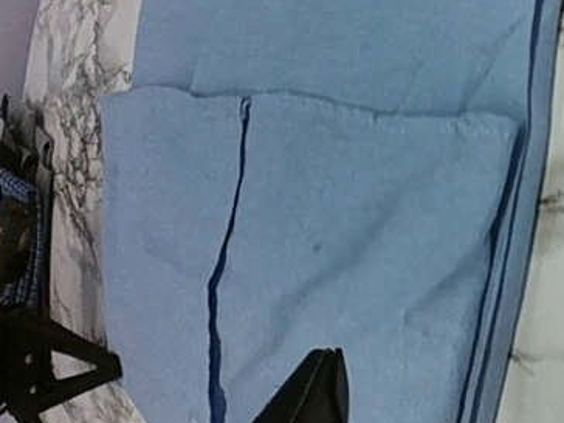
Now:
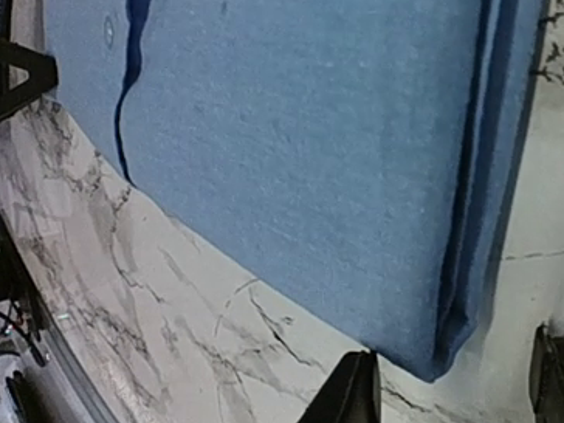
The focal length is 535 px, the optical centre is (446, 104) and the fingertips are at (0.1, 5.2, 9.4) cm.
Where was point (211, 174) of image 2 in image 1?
out of view
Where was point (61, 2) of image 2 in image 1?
[125, 336]
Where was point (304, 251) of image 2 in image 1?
out of view
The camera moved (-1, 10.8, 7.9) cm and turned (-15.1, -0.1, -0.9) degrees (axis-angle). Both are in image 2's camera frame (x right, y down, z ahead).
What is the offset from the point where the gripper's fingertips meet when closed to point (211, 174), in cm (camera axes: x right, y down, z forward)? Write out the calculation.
In image 1: out of view, so can't triangulate
Estimated depth ≈ 14.4 cm
Right of the camera ≈ -6.8 cm
Down from the camera ≈ 2.0 cm
Offset = (right, down, depth) − fingertips = (-6.8, 2.0, 14.4) − (0.1, 5.2, 9.4) = (-6.9, -3.2, 5.0) cm
Between the fingers? no
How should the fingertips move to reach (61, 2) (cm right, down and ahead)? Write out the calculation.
In image 1: (125, 336)
Lens distortion: too large to triangulate
Estimated depth ≈ 22.0 cm
Right of the camera ≈ -19.6 cm
Down from the camera ≈ -5.2 cm
Offset = (right, down, depth) − fingertips = (-19.6, -5.2, 22.0) − (0.1, 5.2, 9.4) = (-19.7, -10.4, 12.6) cm
Between the fingers? no
